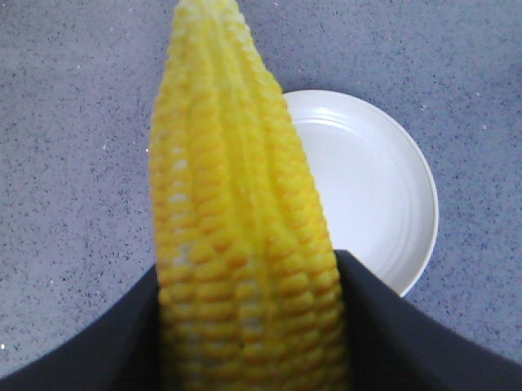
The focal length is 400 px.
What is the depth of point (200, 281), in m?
0.09
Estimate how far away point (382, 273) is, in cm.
34.2
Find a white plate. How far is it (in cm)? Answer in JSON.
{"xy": [370, 171], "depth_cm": 36.7}
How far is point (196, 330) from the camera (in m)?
0.09
